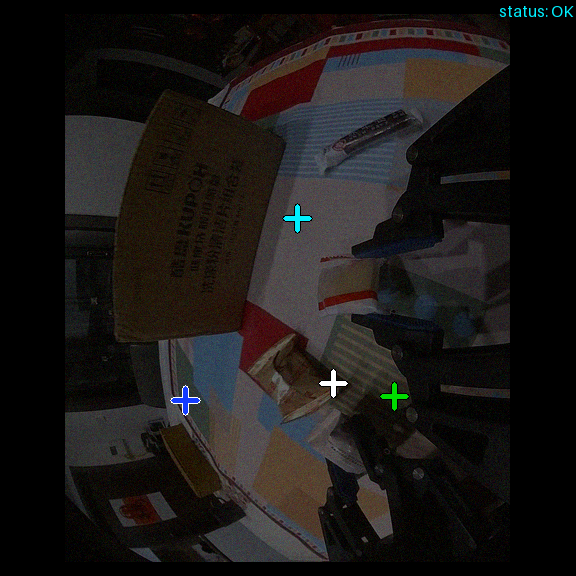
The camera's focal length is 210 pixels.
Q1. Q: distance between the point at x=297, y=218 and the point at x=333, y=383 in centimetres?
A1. 15.2

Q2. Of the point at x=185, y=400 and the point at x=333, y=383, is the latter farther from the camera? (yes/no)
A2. no

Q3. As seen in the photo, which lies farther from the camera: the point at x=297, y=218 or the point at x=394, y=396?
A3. point at x=297, y=218

